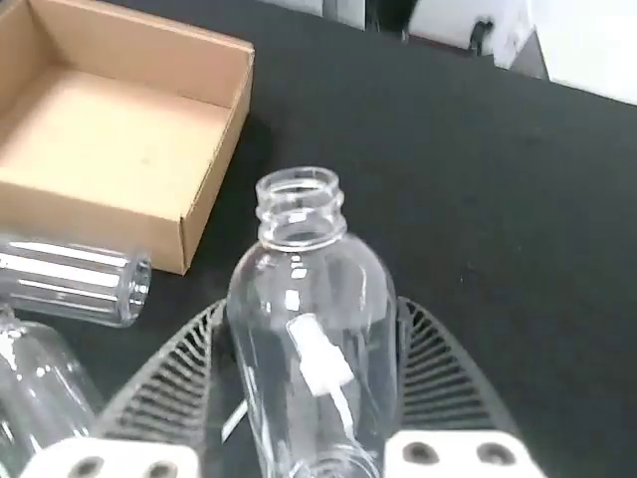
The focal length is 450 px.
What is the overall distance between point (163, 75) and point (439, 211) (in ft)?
0.701

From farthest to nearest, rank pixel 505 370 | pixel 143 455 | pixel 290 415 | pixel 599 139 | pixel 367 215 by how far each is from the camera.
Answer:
1. pixel 599 139
2. pixel 367 215
3. pixel 505 370
4. pixel 290 415
5. pixel 143 455

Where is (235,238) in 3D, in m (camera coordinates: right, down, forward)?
(-0.047, 0.003, 0.266)

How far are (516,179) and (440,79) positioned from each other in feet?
0.372

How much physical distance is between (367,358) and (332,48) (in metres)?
0.334

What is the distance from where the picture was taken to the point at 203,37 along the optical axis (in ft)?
0.960

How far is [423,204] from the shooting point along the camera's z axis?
0.993 feet

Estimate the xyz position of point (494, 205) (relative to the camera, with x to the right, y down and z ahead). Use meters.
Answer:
(0.125, -0.019, 0.312)

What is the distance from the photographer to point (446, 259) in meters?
0.281

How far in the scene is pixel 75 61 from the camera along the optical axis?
1.056 feet

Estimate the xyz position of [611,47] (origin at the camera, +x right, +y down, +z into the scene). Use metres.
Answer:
(0.482, -0.301, 0.726)

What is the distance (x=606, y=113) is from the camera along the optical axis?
391 mm

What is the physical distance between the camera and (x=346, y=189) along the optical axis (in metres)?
0.300

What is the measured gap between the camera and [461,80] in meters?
0.386

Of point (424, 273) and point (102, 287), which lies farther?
point (424, 273)

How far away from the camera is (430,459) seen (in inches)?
2.96

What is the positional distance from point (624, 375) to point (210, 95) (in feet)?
1.037

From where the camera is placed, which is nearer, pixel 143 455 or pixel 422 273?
pixel 143 455

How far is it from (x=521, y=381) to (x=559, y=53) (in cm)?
84.3

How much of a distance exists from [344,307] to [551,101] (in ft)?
1.205

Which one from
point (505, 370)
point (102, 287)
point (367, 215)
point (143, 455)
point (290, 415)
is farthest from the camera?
point (367, 215)

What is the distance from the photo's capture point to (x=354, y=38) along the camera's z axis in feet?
1.306

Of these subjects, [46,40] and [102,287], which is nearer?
[102,287]
